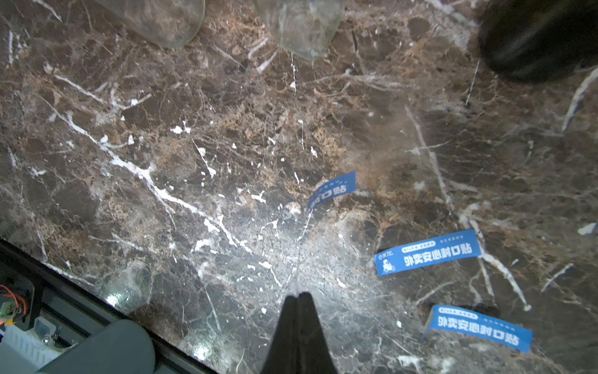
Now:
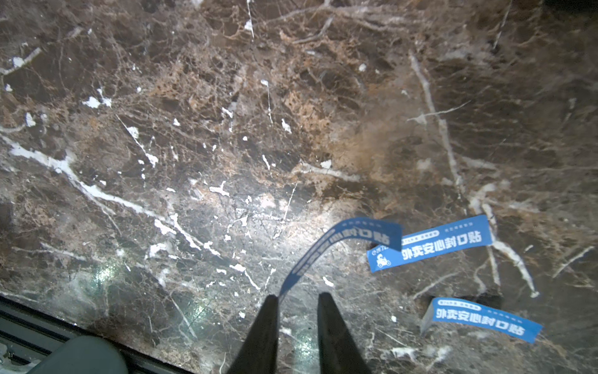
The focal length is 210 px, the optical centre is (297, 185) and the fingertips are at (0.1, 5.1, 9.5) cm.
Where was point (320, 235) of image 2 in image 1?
[336, 239]
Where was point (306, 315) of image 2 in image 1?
[321, 315]
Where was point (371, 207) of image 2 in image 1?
[378, 217]
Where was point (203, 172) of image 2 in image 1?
[248, 183]
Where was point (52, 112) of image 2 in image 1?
[147, 135]
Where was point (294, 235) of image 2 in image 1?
[314, 238]
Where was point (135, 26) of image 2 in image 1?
[217, 82]
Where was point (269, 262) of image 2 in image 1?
[292, 261]
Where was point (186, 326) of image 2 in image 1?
[213, 318]
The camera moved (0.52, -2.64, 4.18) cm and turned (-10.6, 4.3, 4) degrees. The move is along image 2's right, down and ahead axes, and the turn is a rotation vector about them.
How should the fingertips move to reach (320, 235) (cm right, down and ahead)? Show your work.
Same point in image 1: (336, 239)
Lens distortion: small
Without the rotation = (336, 239) rotated by (10.6, -4.3, -4) degrees = (321, 196)
Parallax in y = 196 − 235 = -39 px
Pixels from centre = 196 − 185 = 11 px
Depth = (focal length × move down − pixels from centre × move ahead) / parallax = (210 × (-2.64) − 11 × 4.18) / (-39) = (-554.4 − 45.98) / (-39) = -600.38 / (-39) = 15.4 cm
Right of the camera ≈ 1.7 cm
Down from the camera ≈ 3.4 cm
From the fingertips = (right, down, depth) − fingertips = (1.7, 3.4, 15.4) − (0.1, 5.1, 9.5) = (1.6, -1.7, 5.9) cm
Would the fingertips close on that exact spot? no
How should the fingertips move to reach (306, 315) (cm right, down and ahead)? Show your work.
Same point in image 1: (321, 315)
Lens distortion: small
Without the rotation = (321, 315) rotated by (10.6, -4.3, -4) degrees = (311, 264)
Parallax in y = 264 − 315 = -51 px
Pixels from centre = 264 − 185 = 79 px
Depth = (focal length × move down − pixels from centre × move ahead) / parallax = (210 × (-2.64) − 79 × 4.18) / (-51) = (-554.4 − 330.22) / (-51) = -884.62 / (-51) = 17.3 cm
Right of the camera ≈ 0.7 cm
Down from the camera ≈ 10.0 cm
From the fingertips = (right, down, depth) − fingertips = (0.7, 10.0, 17.3) − (0.1, 5.1, 9.5) = (0.6, 4.9, 7.8) cm
Would the fingertips close on that exact spot? no
